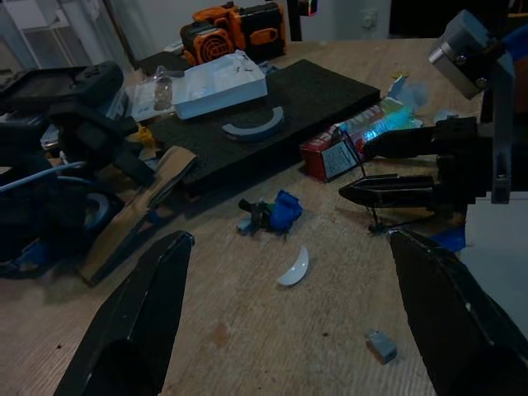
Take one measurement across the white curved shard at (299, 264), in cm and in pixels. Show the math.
Actual size: about 3.1 cm
Opposite edges: (285, 285), (308, 253)
Size in the image = sqrt((308 - 285)^2 + (285 - 253)^2) = 39 px
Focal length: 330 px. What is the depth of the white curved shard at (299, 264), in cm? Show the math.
Depth = focal length * actual size / size in the image = 330 * 3.1 / 39 = 26.2 cm
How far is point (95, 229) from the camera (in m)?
0.31
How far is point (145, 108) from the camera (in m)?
0.47
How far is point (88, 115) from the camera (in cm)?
30.8
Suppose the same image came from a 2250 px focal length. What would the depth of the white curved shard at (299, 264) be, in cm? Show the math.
Depth = focal length * actual size / size in the image = 2250 * 3.1 / 39 = 178.8 cm
